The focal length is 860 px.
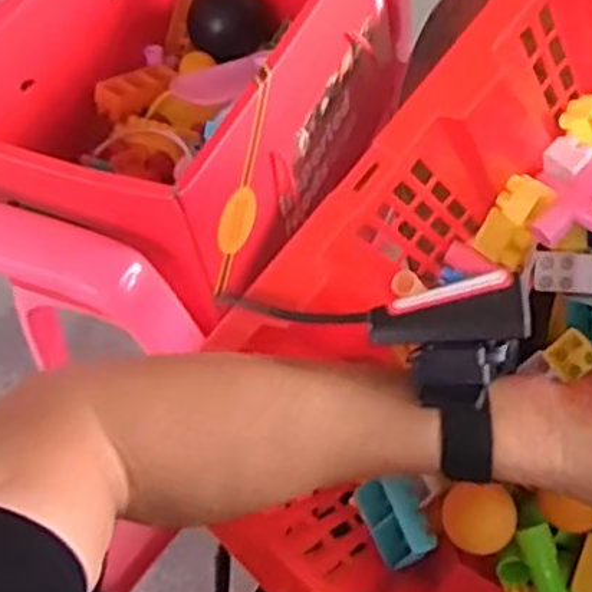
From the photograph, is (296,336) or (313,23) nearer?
(296,336)

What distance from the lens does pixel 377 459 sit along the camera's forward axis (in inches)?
14.53

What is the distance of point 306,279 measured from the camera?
0.418 metres

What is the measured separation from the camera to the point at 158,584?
2.226ft

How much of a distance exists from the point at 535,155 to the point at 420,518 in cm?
21.8

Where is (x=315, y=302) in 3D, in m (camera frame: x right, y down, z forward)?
(0.010, 0.003, 0.420)

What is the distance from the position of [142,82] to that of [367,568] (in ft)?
1.761

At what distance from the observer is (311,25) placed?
0.651 m

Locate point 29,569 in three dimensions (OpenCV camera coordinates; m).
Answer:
(-0.088, 0.091, 0.305)

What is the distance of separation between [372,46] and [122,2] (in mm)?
229

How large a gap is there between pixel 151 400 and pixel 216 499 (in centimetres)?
5.0

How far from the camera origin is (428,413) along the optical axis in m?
0.368

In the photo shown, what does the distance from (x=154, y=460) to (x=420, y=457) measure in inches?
4.30

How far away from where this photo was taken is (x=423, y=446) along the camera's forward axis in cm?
36.5

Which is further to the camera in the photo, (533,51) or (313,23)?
(313,23)

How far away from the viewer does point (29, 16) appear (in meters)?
0.691

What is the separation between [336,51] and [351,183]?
0.330 meters

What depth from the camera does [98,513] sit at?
13.59 inches

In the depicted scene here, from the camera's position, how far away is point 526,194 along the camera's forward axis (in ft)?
1.580

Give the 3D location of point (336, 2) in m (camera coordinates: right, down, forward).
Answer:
(0.034, -0.238, 0.685)
